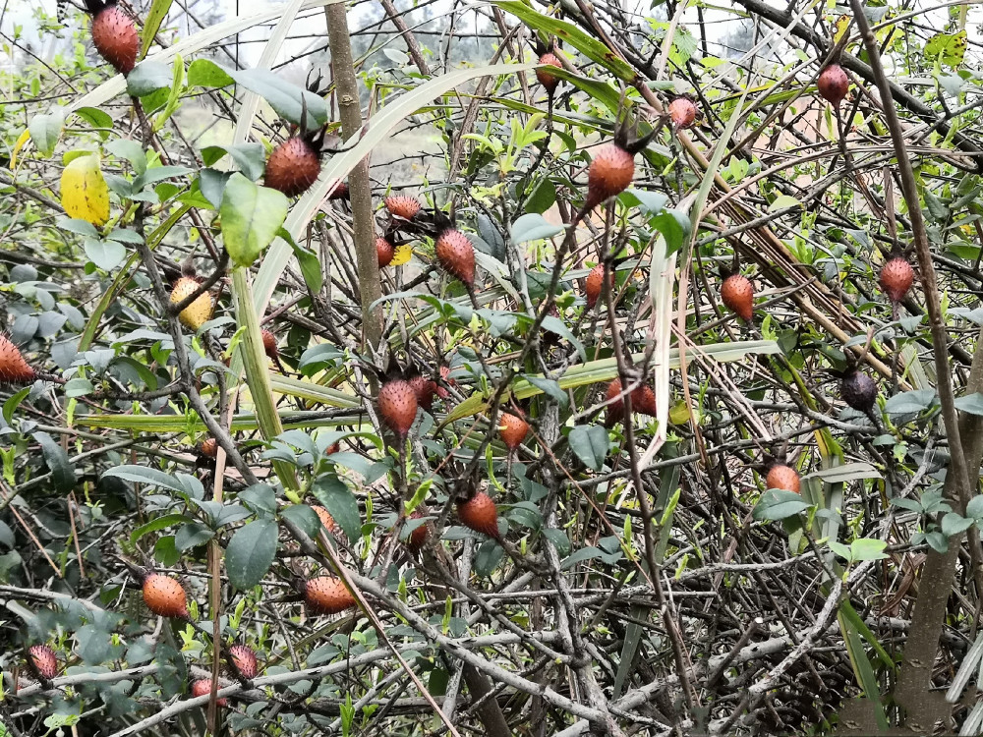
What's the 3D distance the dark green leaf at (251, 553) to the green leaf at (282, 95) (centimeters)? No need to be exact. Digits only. 23
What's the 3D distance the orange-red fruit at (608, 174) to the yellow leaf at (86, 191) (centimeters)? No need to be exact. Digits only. 25
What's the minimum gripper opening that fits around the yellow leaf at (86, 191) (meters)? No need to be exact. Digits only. 0.02
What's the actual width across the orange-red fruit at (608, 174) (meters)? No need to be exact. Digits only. 0.02
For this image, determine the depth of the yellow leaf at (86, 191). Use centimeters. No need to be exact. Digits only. 61
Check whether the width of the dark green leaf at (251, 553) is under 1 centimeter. no
